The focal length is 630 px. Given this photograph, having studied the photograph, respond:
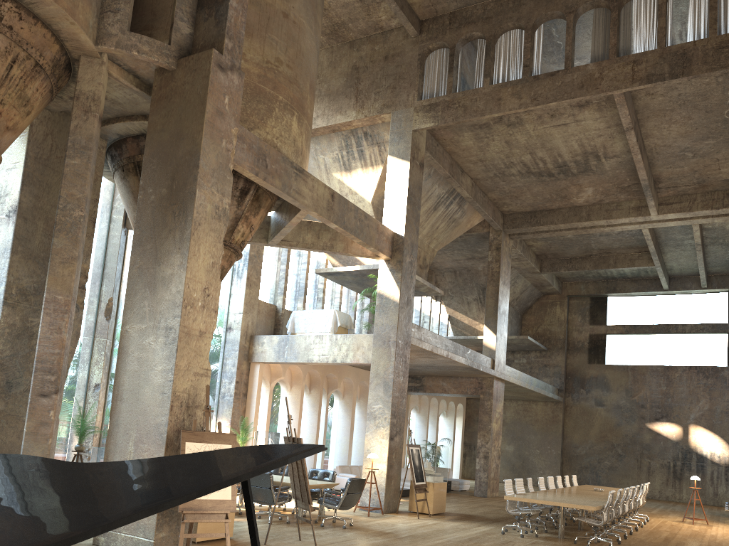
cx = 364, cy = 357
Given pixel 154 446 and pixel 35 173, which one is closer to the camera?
pixel 154 446

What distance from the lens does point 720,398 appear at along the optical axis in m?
25.3

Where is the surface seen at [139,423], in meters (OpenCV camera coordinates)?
(-2.79, 0.82, 7.78)

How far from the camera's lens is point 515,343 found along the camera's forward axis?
89.3 feet

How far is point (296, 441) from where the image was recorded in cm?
899

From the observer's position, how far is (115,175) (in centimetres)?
1128

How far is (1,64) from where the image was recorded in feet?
24.5

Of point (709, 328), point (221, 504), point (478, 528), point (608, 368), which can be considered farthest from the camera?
point (608, 368)

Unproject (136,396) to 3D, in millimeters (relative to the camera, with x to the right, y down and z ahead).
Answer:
(-2875, 490, 7884)

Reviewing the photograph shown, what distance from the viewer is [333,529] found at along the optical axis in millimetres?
10790

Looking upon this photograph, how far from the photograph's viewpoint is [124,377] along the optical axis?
806 cm

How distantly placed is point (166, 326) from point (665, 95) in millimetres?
11725

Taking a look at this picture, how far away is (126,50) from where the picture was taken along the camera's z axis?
8.13 m

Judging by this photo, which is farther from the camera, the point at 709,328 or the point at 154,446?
the point at 709,328

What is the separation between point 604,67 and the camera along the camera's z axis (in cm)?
1252

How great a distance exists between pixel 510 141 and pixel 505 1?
322 centimetres

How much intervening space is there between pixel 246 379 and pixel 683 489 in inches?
749

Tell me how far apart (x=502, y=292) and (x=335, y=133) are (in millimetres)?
8067

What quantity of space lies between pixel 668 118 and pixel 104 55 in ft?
39.5

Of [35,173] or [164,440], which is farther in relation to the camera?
[35,173]

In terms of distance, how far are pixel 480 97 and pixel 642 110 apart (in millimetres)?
3678

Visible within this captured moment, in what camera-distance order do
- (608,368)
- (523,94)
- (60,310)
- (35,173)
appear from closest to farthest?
(60,310), (35,173), (523,94), (608,368)

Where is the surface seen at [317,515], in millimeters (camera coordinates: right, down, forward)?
(-920, 3129, 12350)
